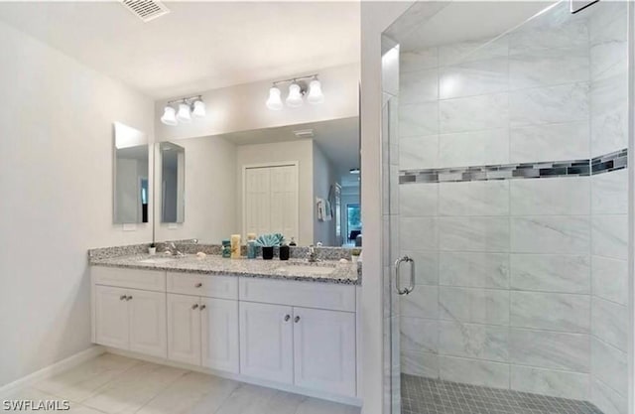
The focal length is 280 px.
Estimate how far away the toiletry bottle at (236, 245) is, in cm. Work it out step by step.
Endpoints: (235, 234), (235, 258)
Physical size ≈ 21.4 cm
Apparent size = 258 − 234 = 24 px
Depth = focal length × physical size / apparent size = 280 × 21.4 / 24 = 249.7 cm
